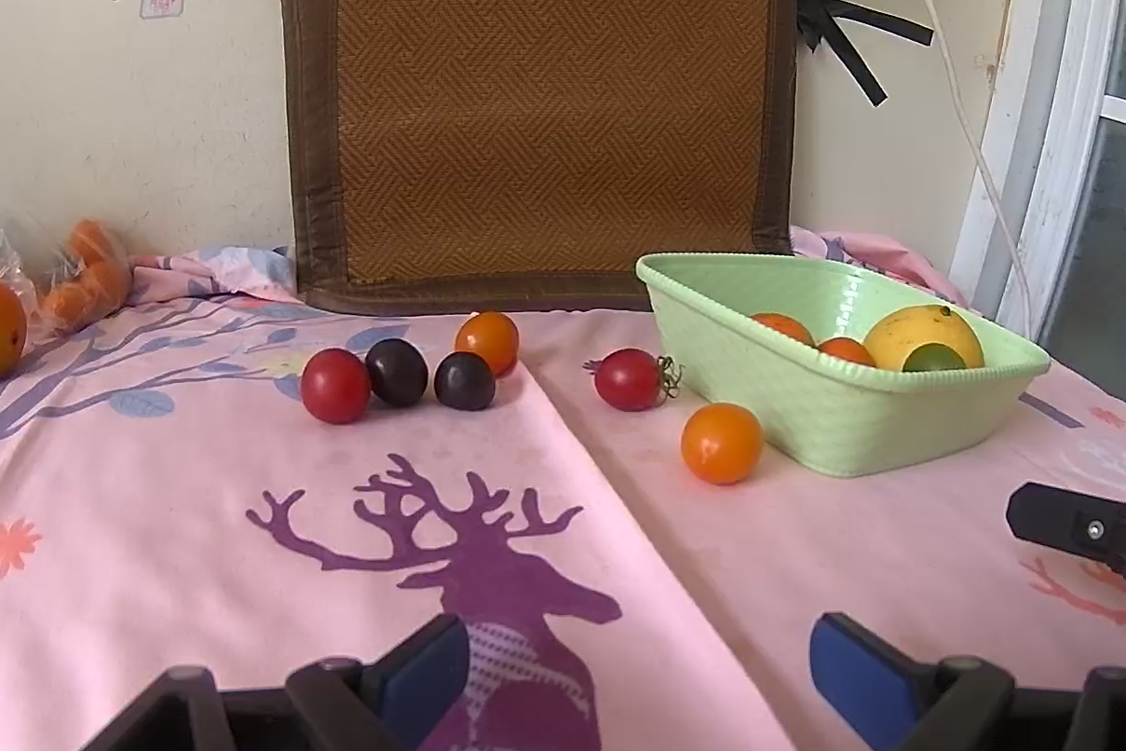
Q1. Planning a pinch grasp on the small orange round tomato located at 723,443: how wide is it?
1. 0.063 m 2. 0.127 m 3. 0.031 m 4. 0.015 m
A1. 3

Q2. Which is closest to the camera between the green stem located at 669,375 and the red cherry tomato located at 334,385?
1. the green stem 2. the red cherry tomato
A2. 2

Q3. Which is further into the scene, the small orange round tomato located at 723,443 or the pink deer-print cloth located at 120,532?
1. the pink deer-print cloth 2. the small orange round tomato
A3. 2

